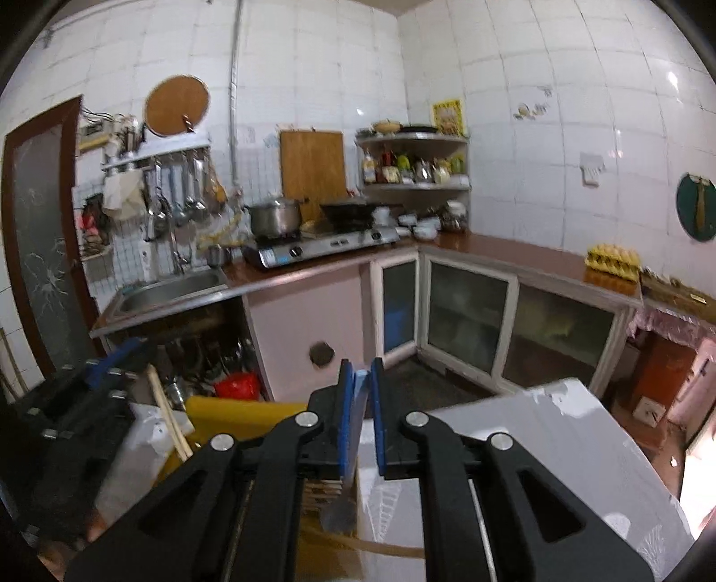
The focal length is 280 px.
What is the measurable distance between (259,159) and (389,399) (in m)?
1.557

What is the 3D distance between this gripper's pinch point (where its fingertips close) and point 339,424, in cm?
5.1

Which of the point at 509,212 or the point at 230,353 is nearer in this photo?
the point at 230,353

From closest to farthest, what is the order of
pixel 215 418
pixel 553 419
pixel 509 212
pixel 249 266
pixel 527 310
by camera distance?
pixel 215 418
pixel 553 419
pixel 527 310
pixel 249 266
pixel 509 212

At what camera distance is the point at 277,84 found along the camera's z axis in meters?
1.220

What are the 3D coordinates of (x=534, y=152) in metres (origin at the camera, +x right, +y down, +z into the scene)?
(1.005, -0.807, 1.185)

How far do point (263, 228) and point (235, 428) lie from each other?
3.550 ft

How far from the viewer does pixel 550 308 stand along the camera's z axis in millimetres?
927

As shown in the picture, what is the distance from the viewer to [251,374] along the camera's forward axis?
1.157 meters

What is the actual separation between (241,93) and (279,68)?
30.2cm

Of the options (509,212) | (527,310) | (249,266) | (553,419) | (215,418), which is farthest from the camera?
(509,212)

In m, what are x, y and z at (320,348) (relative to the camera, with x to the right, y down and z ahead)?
(-0.178, 0.252, 1.257)

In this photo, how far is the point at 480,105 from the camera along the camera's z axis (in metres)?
1.335

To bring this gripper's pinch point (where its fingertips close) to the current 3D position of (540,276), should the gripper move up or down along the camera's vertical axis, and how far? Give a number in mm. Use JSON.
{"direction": "up", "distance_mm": 103}

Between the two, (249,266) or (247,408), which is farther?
(249,266)

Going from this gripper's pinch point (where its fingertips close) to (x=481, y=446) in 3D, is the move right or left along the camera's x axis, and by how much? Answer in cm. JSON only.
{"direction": "right", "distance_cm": 3.5}

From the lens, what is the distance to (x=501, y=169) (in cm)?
140.2

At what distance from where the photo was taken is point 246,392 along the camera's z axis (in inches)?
42.78

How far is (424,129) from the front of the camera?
4.854ft

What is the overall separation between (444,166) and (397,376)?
132.7 centimetres

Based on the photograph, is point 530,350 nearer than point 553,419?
No

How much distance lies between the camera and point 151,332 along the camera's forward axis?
2.643 feet

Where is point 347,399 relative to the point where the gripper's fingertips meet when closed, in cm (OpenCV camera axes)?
(-0.5, 0.0, -3.8)

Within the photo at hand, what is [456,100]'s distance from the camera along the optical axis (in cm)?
145.6

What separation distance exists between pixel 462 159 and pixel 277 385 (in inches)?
67.37

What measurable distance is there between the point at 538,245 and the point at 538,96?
0.909 m

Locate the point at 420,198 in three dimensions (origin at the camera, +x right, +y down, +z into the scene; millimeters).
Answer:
(440, -685, 1862)
